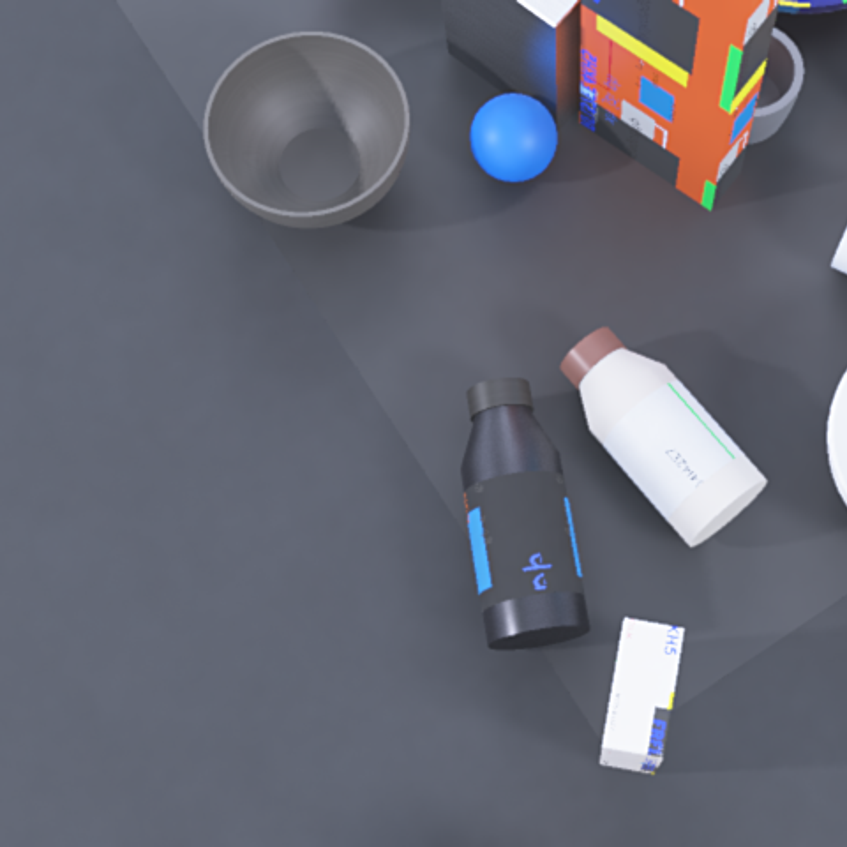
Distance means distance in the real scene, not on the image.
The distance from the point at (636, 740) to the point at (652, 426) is 14.6 cm.
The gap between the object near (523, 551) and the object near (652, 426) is 1.6 cm.
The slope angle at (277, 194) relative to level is 36°.
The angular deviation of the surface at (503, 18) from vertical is 0°.
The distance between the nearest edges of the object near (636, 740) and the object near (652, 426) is 4.8 cm.
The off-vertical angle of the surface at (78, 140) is 90°.
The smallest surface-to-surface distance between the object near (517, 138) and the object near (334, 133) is 3.0 cm.
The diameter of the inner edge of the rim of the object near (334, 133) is 9.5 cm.
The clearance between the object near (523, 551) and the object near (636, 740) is 1.4 cm.
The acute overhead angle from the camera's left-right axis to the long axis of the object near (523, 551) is 82°.
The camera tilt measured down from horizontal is 72°.
